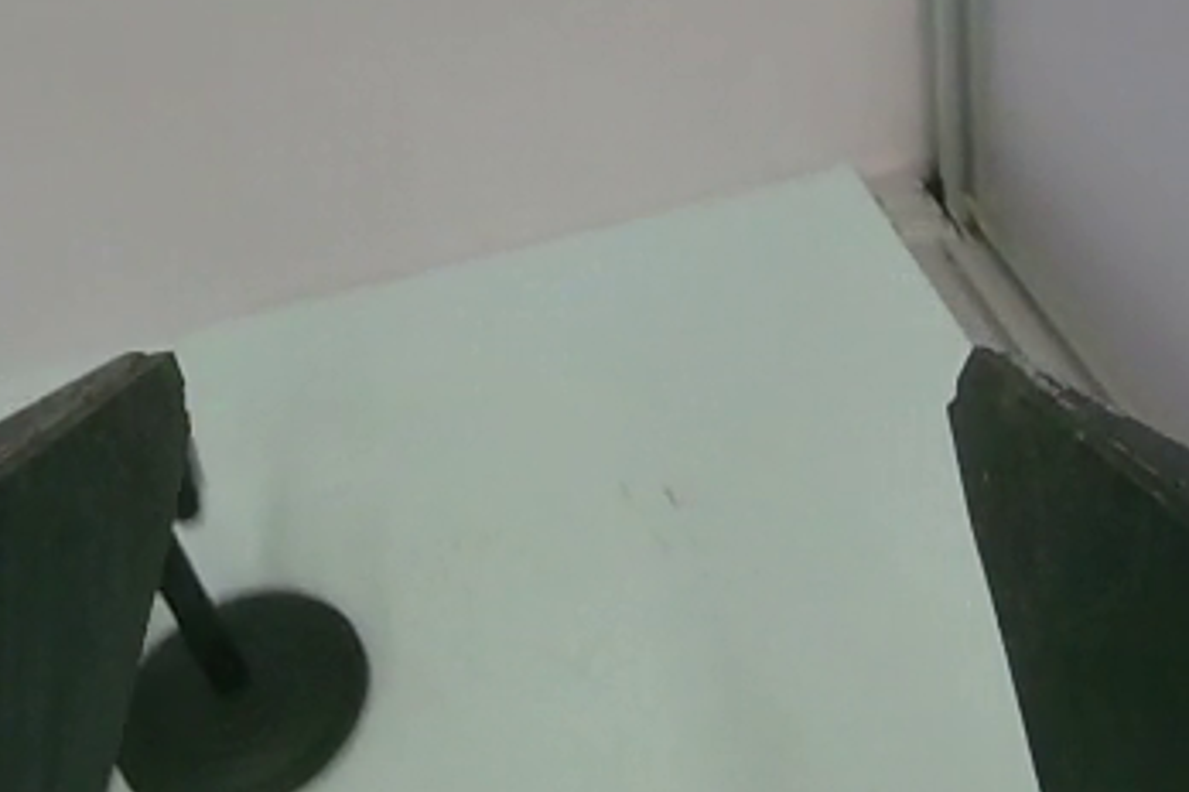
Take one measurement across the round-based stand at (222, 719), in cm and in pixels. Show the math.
Physical span ≈ 11.0 cm
Opposite edges: (126, 781), (357, 635)
Span in pixels = √((357 - 126)² + (781 - 635)²) = 273 px
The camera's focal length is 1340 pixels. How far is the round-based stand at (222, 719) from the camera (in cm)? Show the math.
Depth = focal length · physical span / span in pixels = 1340 · 11.0 / 273 = 54.0 cm
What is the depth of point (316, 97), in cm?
74.7
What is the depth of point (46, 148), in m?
0.738
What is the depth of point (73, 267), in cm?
78.4
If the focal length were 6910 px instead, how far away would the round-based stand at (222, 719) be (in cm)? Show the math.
Depth = focal length · physical span / span in pixels = 6910 · 11.0 / 273 = 278.4 cm
